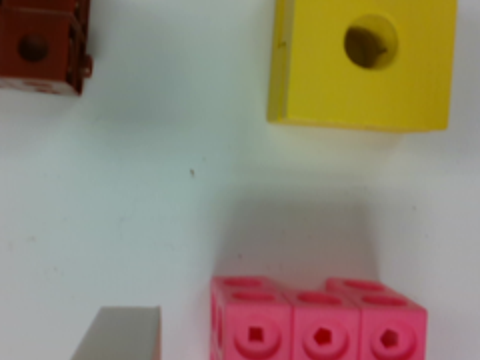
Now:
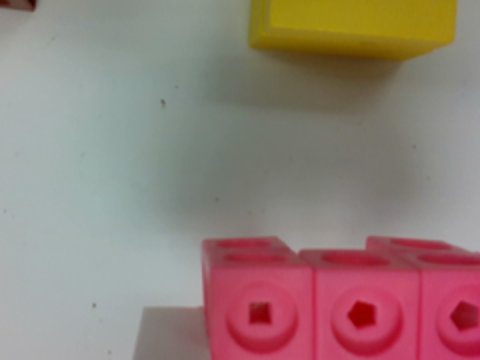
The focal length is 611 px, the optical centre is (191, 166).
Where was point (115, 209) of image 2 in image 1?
[150, 266]
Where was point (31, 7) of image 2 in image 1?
[77, 93]
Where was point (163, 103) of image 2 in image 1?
[192, 172]
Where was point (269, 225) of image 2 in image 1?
[286, 278]
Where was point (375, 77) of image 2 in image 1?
[379, 147]
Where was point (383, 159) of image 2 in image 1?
[386, 219]
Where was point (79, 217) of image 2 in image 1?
[119, 273]
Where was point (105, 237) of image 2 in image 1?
[142, 290]
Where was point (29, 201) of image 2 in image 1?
[76, 260]
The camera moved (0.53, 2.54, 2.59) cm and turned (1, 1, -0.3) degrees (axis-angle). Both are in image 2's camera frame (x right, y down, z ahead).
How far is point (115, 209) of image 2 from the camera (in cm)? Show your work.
Match in image 1: (150, 266)
Lens distortion: small
Corrected for the turn = (150, 266) rotated by (-1, -1, 0.3) degrees = (139, 277)
Shift in y = 277 - 209 = 68 px
Pixels from centre = 277 - 166 = 111 px
Depth = (focal length × move down - pixels from centre × move ahead) / shift = (611 × 2.54 - 111 × 2.59) / 68 = (1551.94 - 287.49) / 68 = 1264.45 / 68 = 18.6 cm
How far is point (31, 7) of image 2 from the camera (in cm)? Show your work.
Match in image 1: (77, 93)
Lens distortion: small
Corrected for the turn = (77, 93) rotated by (-1, -1, 0.3) degrees = (67, 103)
Shift in y = 103 - 7 = 96 px
Pixels from centre = 103 - 166 = -63 px
Depth = (focal length × move down - pixels from centre × move ahead) / shift = (611 × 2.54 - (-63) × 2.59) / 96 = (1551.94 - (-163.17)) / 96 = 1715.11 / 96 = 17.9 cm
